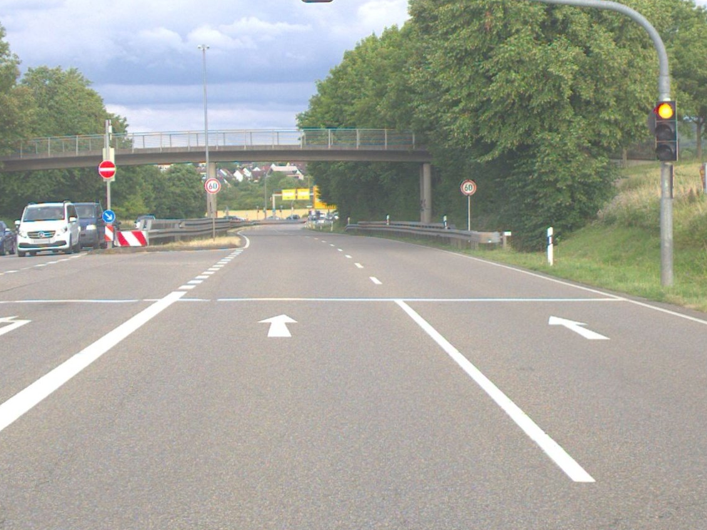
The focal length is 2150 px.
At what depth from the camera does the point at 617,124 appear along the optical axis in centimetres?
7591

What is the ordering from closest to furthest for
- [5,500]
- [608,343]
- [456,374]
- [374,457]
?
[5,500] < [374,457] < [456,374] < [608,343]

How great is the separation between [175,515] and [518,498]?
185 centimetres

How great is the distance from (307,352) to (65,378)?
385 cm

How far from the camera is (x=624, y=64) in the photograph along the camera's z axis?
75413 mm

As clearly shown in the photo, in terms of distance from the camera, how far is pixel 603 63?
2987 inches

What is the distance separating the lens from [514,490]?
11556mm

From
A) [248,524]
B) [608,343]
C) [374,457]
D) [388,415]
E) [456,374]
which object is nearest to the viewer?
[248,524]

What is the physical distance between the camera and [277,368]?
764 inches

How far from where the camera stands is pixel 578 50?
75.3 meters

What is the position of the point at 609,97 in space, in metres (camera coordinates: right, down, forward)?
(9.06, -5.88, 76.02)

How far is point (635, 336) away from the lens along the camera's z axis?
2463 centimetres

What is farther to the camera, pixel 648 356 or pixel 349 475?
pixel 648 356

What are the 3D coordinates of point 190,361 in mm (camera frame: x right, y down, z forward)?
(-1534, 904, 20219)

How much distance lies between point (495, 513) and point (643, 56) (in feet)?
218

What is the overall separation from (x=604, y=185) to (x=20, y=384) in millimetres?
60487

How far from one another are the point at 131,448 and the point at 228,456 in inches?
27.4

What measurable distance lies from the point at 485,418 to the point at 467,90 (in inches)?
2439

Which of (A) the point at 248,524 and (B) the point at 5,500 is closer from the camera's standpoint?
(A) the point at 248,524

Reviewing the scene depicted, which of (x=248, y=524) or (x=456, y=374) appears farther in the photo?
(x=456, y=374)

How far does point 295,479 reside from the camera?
1173 centimetres

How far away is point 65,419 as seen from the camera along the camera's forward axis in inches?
590

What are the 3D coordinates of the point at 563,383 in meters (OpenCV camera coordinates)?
(1.78, 0.99, 18.19)
